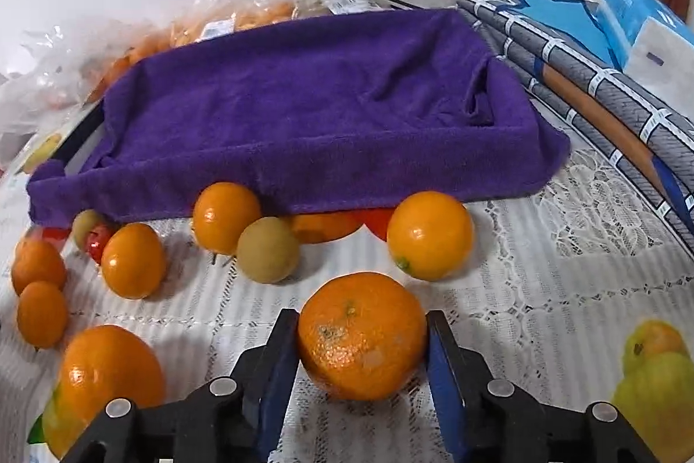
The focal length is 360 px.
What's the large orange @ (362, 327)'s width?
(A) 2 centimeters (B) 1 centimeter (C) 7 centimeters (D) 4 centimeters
(D)
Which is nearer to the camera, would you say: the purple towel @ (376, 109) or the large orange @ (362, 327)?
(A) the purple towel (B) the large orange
(B)
